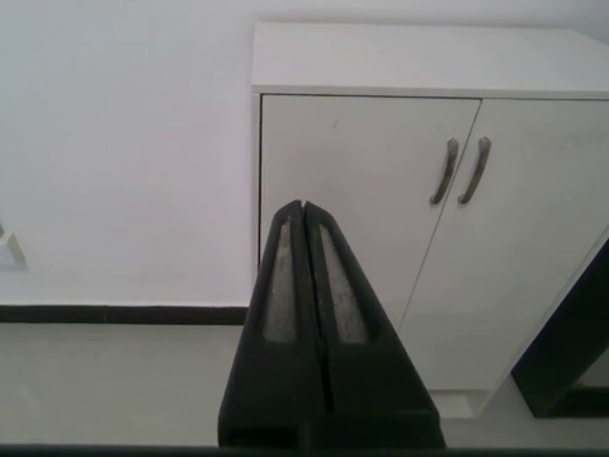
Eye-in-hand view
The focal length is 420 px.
Q1. Compute the depth difference, point [497, 259] minus point [414, 164]. [inches] Format: JSON
A1. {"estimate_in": 5.3}

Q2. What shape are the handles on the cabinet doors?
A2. Slim, curved bars

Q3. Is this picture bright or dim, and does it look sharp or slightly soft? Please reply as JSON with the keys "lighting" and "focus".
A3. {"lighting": "dim", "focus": "slightly soft"}

Q4. what is distance of the grey floor near [55, 381] to the camera
[inches] Format: JSON
A4. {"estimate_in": 39.1}

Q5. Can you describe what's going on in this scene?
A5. A closed black gripper points toward a white two-door cabinet standing against a plain white wall. The floor is pale, with a dark baseboard running along the wall to the left of the cabinet. Nothing is held in the gripper, and part of a black object shows at the right edge.

